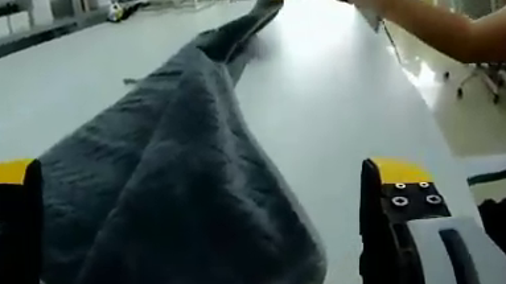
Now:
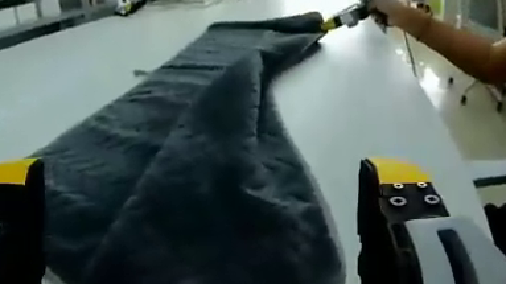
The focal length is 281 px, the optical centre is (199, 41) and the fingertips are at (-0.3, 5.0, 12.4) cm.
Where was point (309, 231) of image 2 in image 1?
[279, 222]
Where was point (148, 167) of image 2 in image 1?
[131, 176]
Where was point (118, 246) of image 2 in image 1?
[103, 256]
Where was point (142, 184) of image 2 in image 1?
[127, 194]
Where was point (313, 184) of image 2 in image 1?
[278, 179]
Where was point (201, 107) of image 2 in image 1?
[178, 112]
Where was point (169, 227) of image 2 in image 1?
[153, 235]
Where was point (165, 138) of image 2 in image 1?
[146, 145]
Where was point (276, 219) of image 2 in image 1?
[248, 215]
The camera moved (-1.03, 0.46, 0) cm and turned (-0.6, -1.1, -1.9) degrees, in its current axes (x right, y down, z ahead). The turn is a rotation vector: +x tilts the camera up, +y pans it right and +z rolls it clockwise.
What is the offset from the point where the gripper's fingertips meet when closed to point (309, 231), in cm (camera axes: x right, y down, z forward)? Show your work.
In image 1: (279, 222)
Lens distortion: too large to triangulate
Depth ≈ 14.3 cm
Right of the camera ≈ 7.3 cm
Down from the camera ≈ 12.6 cm
From the fingertips = (right, down, depth) - fingertips = (7.3, 12.6, 14.3) - (-0.3, 5.0, 12.4) = (7.6, 7.6, 1.9) cm
Would closing now pinch that exact spot? no
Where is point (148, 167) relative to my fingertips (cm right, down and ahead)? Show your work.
In image 1: (131, 176)
Lens distortion: too large to triangulate
Depth ≈ 22.5 cm
Right of the camera ≈ -4.4 cm
Down from the camera ≈ 11.0 cm
From the fingertips = (right, down, depth) - fingertips = (-4.4, 11.0, 22.5) - (-0.3, 5.0, 12.4) = (-4.1, 6.0, 10.1) cm
Would closing now pinch that exact spot? no
